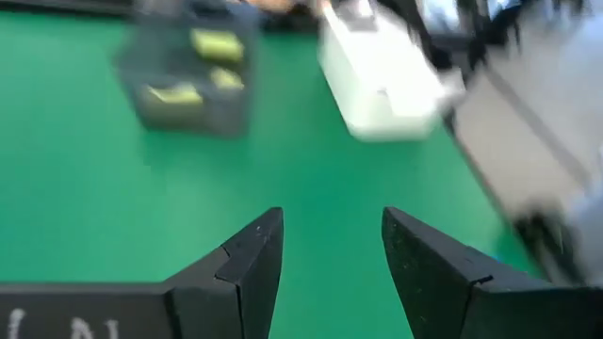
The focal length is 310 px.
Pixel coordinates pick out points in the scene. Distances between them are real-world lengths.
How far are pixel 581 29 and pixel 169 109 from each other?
4068 mm

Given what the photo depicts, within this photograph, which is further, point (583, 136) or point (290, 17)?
point (583, 136)

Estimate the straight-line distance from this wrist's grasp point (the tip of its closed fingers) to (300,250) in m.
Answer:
0.19

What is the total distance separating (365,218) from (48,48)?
0.46 meters

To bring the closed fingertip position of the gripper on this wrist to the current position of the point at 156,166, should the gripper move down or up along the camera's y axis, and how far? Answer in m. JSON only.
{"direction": "up", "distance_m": 0.026}

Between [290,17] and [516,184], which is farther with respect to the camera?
[516,184]

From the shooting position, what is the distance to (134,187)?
29.8 centimetres

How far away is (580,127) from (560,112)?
15.5cm

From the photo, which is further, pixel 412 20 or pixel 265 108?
pixel 265 108

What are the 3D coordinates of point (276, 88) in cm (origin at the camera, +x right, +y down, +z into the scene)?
(-3.9, -12.2, 43.9)

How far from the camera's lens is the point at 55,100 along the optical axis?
348 millimetres

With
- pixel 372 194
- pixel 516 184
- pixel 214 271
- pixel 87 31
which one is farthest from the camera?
pixel 516 184

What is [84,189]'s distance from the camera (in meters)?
0.29

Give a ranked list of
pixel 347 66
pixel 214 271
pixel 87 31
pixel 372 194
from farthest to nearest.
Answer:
pixel 87 31, pixel 347 66, pixel 372 194, pixel 214 271

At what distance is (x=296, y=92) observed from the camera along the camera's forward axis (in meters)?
0.44

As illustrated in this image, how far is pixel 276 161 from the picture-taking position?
1.155ft

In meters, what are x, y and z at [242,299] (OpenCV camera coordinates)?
(-0.012, 0.026, 0.061)

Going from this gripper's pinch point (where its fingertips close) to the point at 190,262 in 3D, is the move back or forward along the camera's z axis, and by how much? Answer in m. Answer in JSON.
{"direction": "forward", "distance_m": 0.154}

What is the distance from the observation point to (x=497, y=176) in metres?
1.56

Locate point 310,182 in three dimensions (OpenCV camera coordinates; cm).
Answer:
(0.7, 1.1, 34.3)

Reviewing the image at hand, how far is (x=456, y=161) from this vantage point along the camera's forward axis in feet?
1.34

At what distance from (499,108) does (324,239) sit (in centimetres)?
213.1

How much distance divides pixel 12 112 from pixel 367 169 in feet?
1.31

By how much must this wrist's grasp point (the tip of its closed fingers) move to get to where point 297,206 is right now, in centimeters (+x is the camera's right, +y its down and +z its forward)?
(-1.7, 1.7, 20.9)

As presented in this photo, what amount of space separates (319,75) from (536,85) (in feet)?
8.21

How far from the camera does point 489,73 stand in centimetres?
223.8

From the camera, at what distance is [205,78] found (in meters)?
0.42
